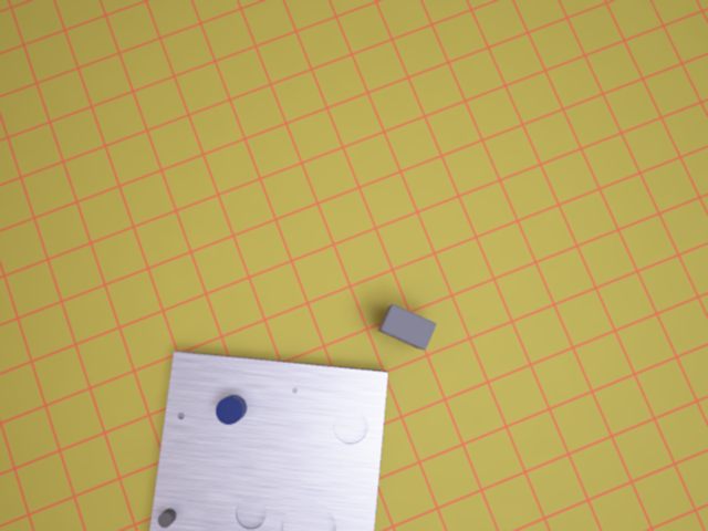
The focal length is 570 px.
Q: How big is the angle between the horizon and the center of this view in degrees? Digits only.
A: 83
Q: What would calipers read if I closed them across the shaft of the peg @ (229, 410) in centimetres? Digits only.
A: 2
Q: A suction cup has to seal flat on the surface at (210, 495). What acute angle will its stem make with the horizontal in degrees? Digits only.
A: 90
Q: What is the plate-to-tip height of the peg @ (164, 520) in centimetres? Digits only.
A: 1
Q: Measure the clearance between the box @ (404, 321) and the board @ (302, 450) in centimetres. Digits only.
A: 3
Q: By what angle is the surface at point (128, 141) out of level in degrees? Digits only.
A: 0
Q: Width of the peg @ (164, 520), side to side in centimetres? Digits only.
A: 1
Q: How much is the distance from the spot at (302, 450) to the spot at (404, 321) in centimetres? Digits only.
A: 13
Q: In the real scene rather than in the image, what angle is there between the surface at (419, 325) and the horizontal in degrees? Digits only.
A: 0
